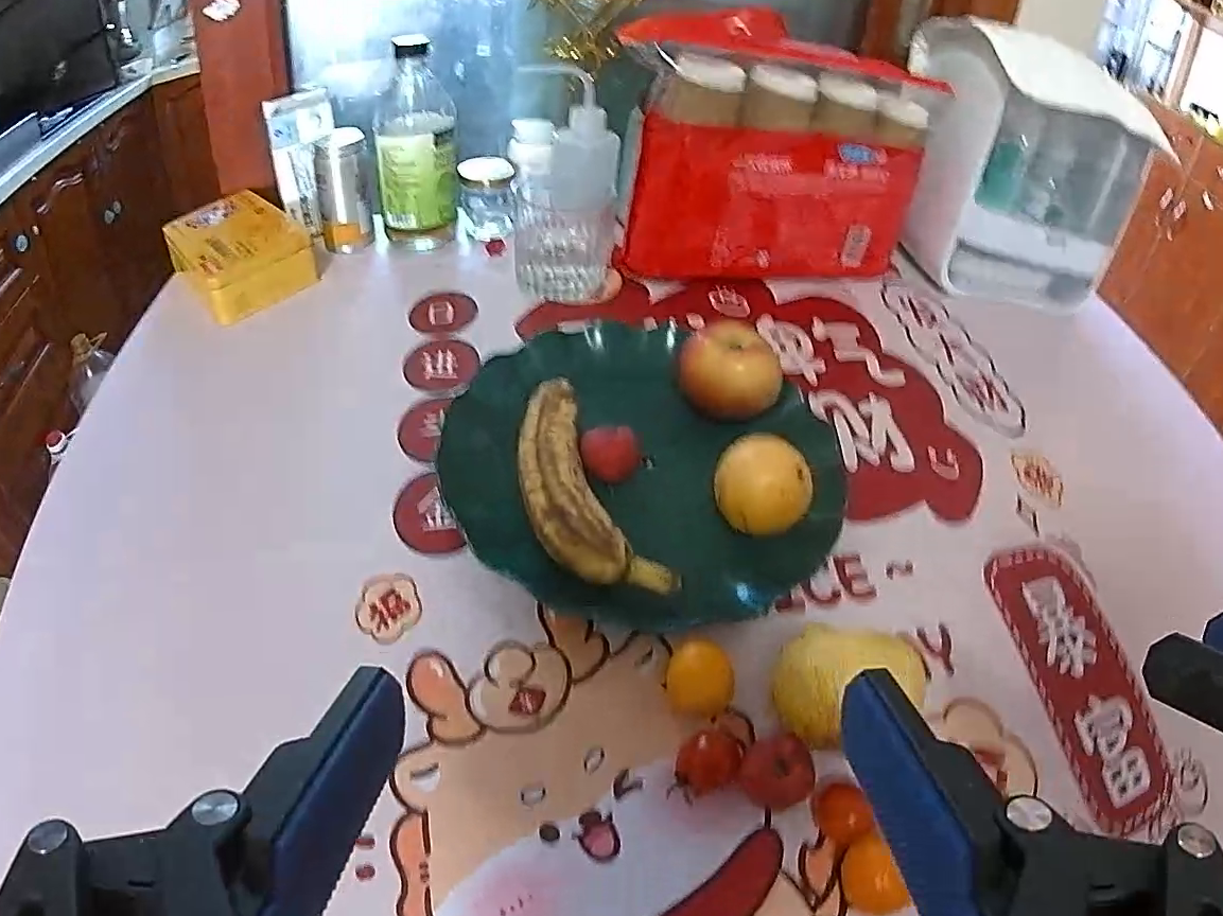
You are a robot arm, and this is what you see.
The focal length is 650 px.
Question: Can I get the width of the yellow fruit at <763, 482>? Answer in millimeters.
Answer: 54 millimeters wide.

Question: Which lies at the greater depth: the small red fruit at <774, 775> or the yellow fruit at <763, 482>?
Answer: I'd go with the yellow fruit.

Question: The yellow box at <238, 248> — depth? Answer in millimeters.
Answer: It's about 463 millimeters away.

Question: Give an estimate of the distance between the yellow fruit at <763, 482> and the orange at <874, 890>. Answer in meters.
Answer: Just about 0.209 meters.

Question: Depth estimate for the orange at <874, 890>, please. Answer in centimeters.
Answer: The orange at <874, 890> sits about 22.2 centimeters away.

